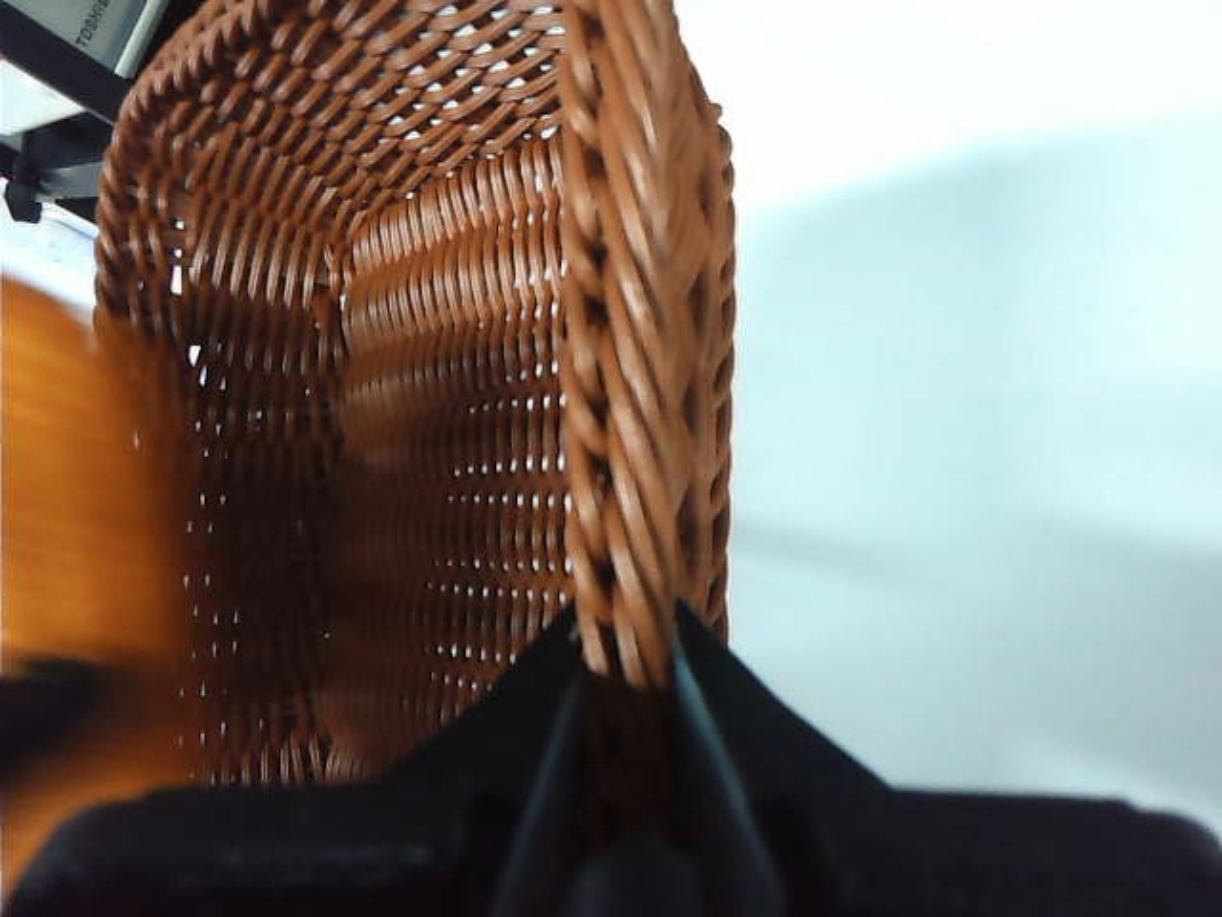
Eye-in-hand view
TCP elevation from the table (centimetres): 18.3
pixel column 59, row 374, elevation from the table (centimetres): 21.2
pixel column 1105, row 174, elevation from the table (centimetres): 0.0
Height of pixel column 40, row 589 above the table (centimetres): 20.4
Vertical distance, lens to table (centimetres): 28.7
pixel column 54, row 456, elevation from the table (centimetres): 20.8
